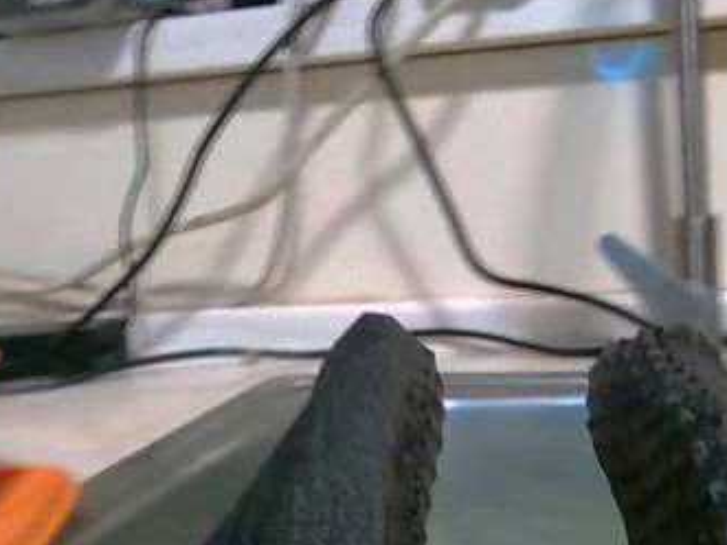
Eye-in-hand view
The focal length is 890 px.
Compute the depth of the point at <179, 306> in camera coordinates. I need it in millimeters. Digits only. 681
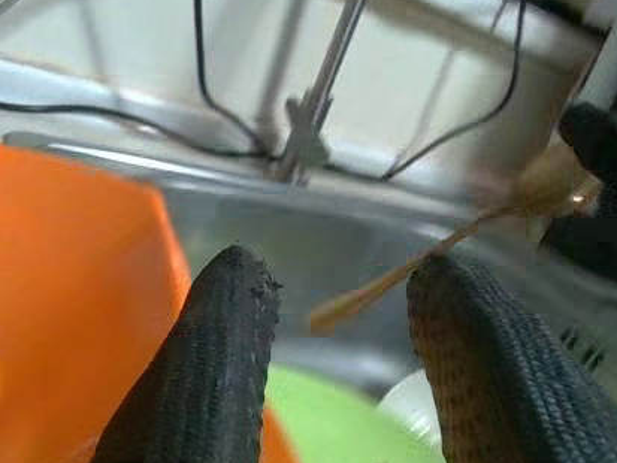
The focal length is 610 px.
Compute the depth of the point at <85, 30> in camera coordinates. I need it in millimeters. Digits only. 511
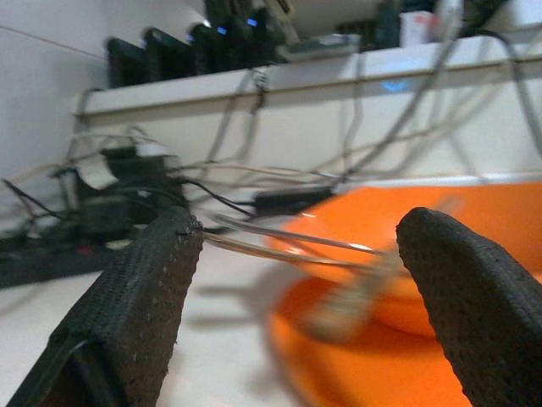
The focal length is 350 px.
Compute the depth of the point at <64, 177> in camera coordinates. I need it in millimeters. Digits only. 584
